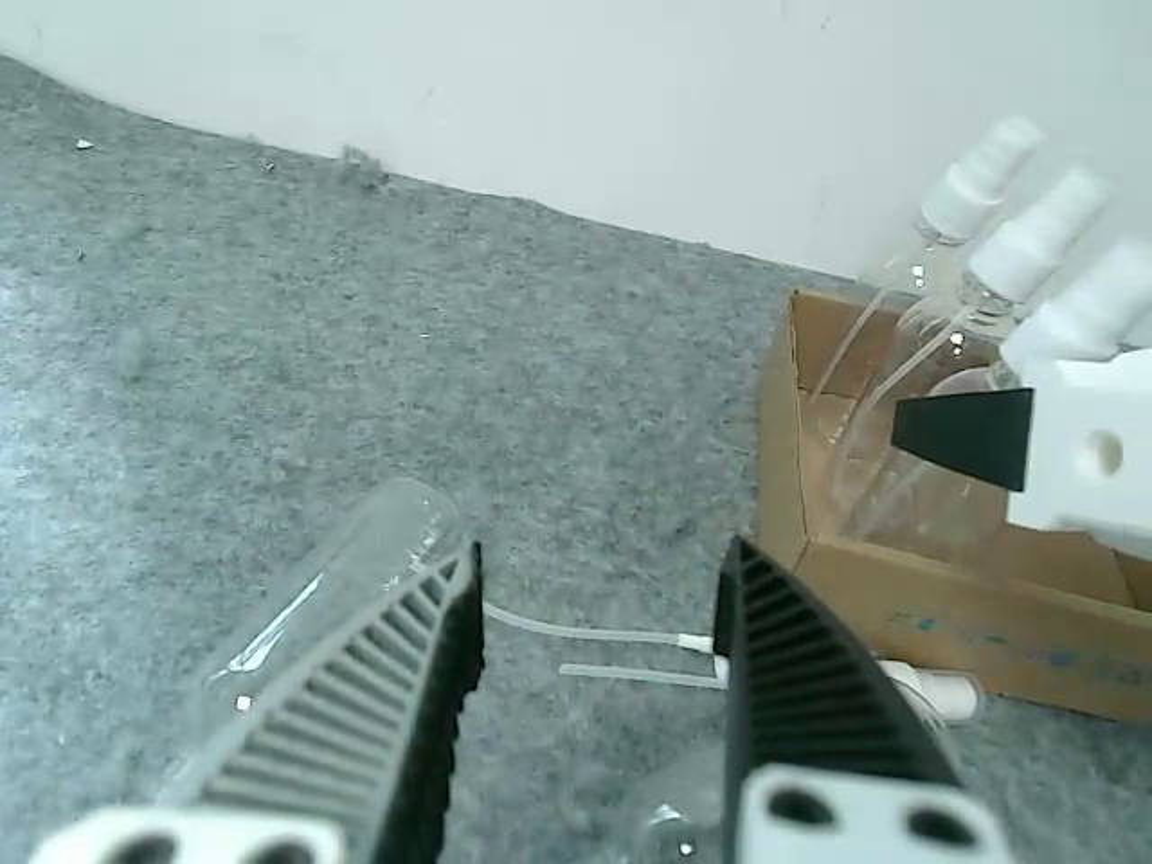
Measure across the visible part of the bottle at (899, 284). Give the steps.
True span ≈ 14.9 cm
Edges: (812, 391), (1031, 124)
Span in pixels = √((1031 - 812)² + (391 - 124)²) = 345 px
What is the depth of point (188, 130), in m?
0.514
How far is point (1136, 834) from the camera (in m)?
0.256
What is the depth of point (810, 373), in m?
0.391
